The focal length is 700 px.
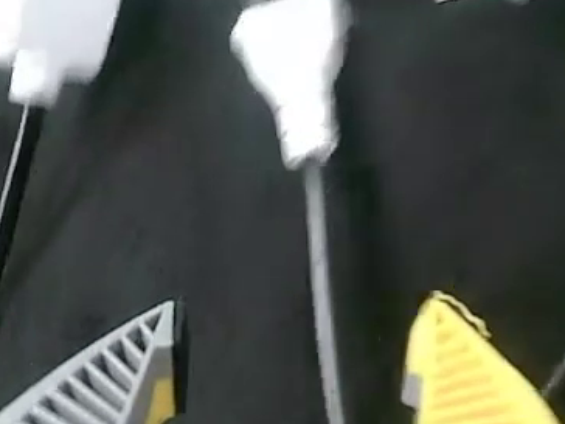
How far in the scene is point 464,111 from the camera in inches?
6.23

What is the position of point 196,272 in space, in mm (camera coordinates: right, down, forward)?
(-20, 14, 167)

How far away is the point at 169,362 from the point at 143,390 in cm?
1.0

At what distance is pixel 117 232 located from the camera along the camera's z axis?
17.5cm

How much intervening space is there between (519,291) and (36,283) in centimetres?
11.5

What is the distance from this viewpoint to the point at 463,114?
15.8 centimetres

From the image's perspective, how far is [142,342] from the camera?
116 mm

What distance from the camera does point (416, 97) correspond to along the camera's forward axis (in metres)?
0.162

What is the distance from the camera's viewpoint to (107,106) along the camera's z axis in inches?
7.25

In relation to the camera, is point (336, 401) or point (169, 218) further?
point (169, 218)

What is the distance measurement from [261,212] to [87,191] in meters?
0.048

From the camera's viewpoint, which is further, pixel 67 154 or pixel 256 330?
pixel 67 154

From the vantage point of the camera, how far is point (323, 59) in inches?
6.19

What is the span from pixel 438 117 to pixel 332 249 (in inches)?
1.46

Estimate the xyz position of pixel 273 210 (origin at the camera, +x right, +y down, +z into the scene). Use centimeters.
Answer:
(-0.2, 0.0, 16.5)

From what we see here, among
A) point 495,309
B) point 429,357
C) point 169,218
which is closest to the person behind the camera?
point 429,357

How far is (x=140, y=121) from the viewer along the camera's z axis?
18.0 cm

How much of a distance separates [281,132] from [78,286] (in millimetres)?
64

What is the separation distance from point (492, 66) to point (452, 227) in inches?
1.44

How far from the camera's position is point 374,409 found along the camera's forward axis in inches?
5.88

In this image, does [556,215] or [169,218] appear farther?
[169,218]

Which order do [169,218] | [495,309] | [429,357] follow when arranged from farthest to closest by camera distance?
1. [169,218]
2. [495,309]
3. [429,357]

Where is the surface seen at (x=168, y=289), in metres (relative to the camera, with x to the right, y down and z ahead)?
(-0.027, 0.019, 0.168)
